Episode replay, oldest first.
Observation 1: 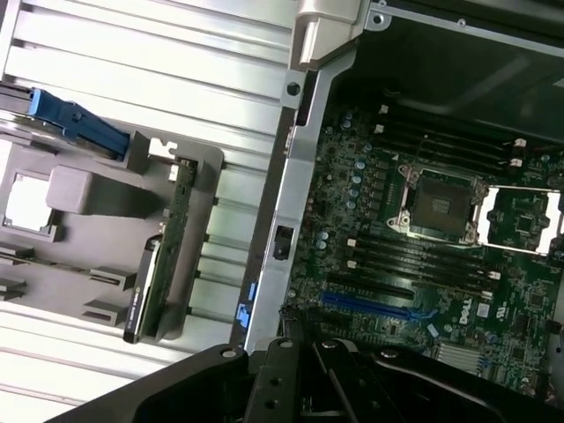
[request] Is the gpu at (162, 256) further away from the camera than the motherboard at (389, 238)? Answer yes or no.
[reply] No
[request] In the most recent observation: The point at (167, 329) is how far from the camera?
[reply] 34.3 cm
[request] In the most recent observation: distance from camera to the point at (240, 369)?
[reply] 9.6 cm
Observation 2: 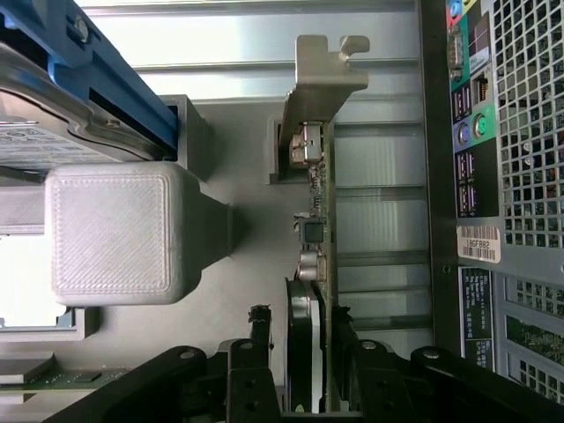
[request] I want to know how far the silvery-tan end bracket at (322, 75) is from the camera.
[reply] 8.8 cm
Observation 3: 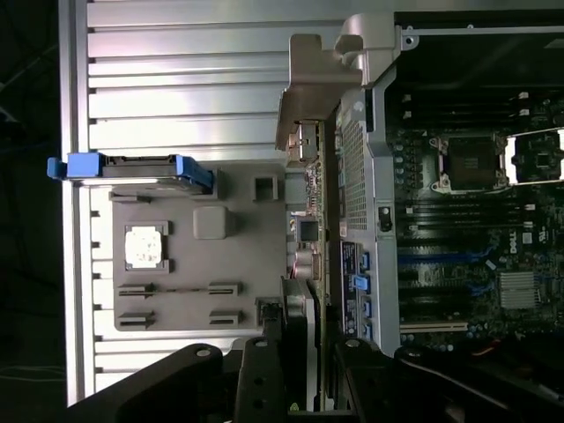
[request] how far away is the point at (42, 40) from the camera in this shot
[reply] 129.6 cm
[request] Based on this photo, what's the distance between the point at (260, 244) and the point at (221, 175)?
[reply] 9.8 cm
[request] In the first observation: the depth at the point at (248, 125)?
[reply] 37.5 cm
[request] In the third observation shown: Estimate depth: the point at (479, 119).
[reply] 42.7 cm
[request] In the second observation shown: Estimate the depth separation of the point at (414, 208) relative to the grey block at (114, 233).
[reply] 14.8 cm
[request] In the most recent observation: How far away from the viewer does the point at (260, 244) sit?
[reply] 43.9 cm
